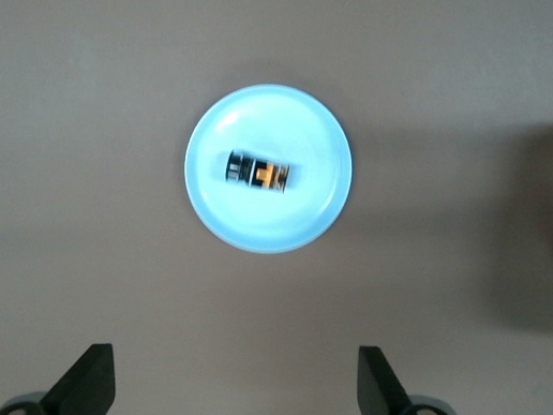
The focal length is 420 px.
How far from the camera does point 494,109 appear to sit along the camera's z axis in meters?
0.468

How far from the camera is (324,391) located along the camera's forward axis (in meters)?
0.544

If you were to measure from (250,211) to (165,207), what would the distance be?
101mm

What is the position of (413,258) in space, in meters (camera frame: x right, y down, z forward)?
(0.164, 0.062, 0.505)

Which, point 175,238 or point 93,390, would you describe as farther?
point 175,238

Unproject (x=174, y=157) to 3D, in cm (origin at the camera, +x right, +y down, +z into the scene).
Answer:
(-11.9, -5.8, 47.7)

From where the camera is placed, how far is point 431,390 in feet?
1.785

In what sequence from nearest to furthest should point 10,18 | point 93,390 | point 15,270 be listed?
point 93,390 → point 10,18 → point 15,270

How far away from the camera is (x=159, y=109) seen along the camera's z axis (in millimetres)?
465

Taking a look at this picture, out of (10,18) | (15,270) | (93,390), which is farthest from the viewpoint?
(15,270)

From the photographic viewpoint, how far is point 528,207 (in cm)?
49.2

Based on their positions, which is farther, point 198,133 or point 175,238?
point 175,238

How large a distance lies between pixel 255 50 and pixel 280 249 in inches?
8.78

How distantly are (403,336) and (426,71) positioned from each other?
0.319 m

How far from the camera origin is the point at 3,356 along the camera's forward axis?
531 mm

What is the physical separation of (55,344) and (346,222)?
407 mm

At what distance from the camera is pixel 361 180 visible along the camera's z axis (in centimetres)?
48.5

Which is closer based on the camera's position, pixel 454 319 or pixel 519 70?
pixel 519 70

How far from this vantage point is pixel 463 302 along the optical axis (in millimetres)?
518

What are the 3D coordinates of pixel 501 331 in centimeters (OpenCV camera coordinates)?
(28.1, 15.6, 52.7)

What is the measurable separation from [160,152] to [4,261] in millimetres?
244

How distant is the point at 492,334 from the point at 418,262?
0.139m

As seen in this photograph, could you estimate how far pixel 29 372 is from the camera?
53.6cm
